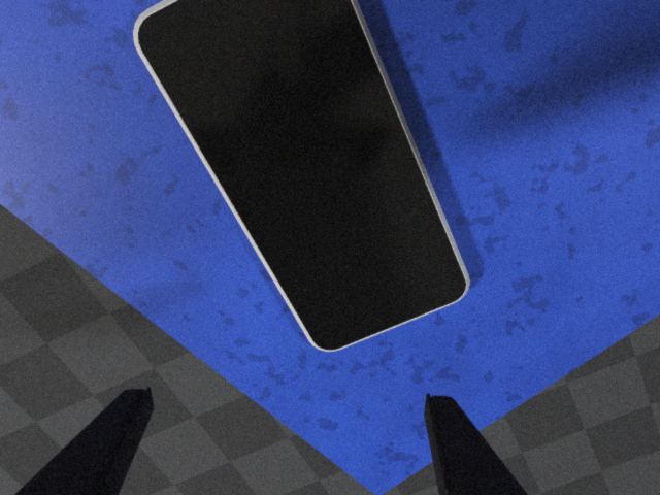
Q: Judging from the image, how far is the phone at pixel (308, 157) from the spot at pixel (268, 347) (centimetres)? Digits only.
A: 9.1
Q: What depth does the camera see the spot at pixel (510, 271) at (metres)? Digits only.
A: 0.236
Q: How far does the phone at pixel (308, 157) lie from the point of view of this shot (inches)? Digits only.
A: 7.9
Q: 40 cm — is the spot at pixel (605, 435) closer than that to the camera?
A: Yes.
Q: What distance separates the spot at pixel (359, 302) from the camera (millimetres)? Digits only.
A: 230
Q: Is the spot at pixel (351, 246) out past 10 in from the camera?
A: No.
